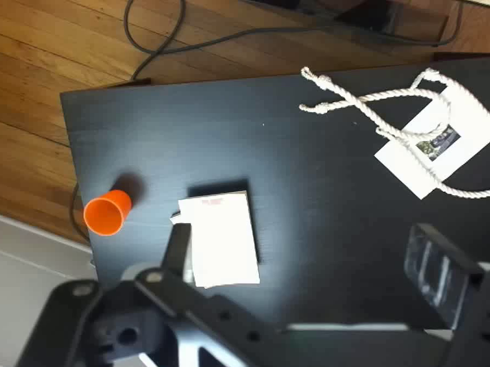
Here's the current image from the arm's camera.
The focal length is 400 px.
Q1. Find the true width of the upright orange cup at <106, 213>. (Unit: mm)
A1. 99 mm

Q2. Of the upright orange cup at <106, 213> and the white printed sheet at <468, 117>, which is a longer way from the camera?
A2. the upright orange cup

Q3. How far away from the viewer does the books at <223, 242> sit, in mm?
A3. 828 mm

